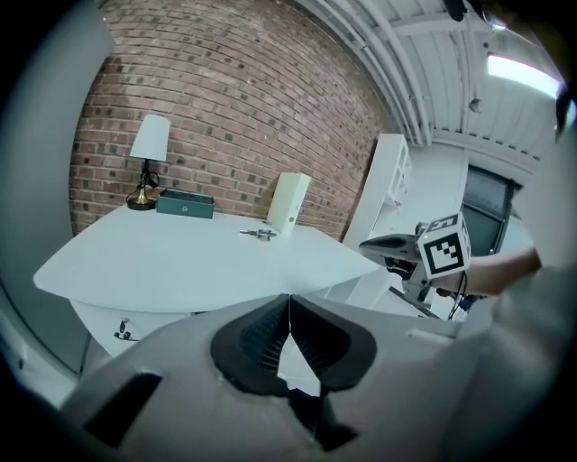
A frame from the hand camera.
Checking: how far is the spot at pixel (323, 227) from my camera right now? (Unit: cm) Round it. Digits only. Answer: 126
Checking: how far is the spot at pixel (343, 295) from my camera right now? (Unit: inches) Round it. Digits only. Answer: 31
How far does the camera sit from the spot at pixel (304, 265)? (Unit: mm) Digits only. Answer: 460
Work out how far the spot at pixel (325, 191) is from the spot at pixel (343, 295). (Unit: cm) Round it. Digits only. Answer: 80
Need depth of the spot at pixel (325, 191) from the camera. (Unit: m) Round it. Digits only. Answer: 1.10
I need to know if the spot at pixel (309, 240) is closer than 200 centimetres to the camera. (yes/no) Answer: yes
